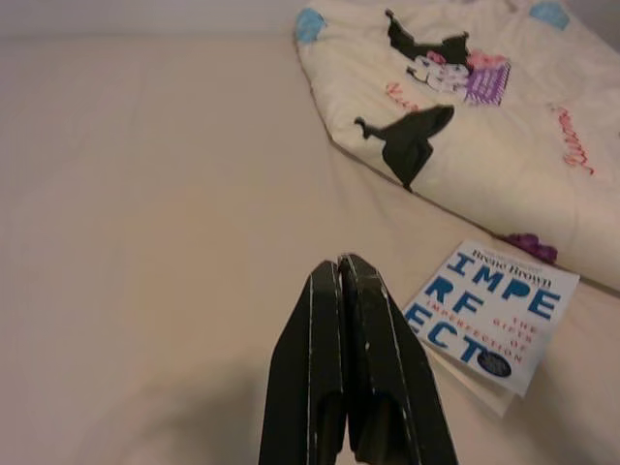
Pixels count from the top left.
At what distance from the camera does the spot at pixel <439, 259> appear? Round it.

20 inches

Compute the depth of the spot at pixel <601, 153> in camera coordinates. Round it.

22 inches

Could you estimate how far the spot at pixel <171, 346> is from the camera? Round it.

15 inches

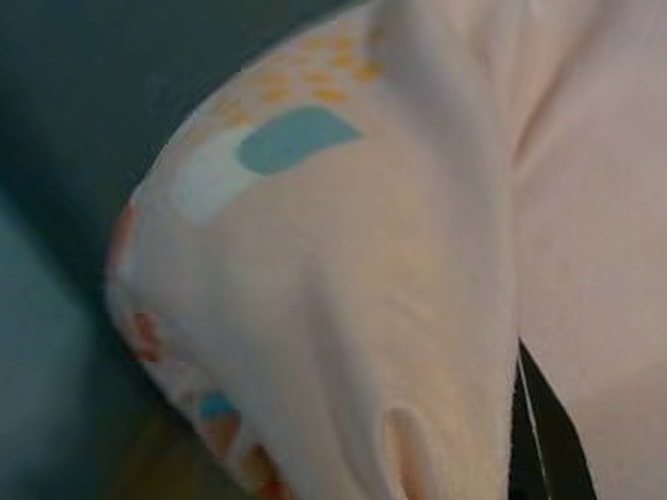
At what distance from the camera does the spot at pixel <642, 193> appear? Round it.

5 inches

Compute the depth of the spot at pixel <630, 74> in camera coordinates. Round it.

5 inches

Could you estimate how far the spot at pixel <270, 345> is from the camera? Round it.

3 inches

